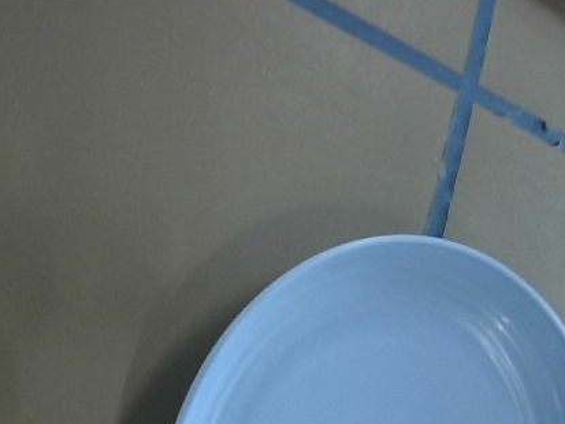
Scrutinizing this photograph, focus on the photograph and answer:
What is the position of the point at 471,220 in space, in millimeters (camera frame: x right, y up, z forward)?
(87, -4, 301)

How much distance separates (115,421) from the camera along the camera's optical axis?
0.218 metres

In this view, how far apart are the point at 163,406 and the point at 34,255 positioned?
71mm

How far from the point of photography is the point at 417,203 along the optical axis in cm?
28.9

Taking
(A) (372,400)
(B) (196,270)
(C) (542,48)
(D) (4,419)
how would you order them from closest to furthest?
(D) (4,419), (B) (196,270), (A) (372,400), (C) (542,48)

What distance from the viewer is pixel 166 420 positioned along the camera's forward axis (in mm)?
226

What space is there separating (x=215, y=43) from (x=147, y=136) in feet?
0.163

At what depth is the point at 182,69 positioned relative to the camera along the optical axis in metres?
0.250

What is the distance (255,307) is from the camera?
0.720 ft

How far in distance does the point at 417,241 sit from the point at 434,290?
0.101 ft

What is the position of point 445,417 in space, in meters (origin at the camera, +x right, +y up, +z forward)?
(0.069, -0.088, 0.275)

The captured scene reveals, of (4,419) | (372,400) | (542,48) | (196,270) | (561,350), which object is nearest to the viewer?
(4,419)

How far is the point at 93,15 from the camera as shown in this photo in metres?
0.237

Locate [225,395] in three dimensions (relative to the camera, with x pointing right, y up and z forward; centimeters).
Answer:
(-2.0, -6.4, 22.1)

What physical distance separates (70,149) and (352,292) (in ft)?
0.397

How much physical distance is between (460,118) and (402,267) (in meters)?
0.088

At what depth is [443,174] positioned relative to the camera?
0.297 m

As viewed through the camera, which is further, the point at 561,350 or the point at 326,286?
the point at 561,350

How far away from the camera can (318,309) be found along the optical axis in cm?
24.8

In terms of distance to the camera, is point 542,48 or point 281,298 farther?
point 542,48

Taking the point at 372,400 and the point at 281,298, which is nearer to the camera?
the point at 281,298

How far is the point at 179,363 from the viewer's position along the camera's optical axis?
23.1cm

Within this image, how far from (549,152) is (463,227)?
6.9 cm
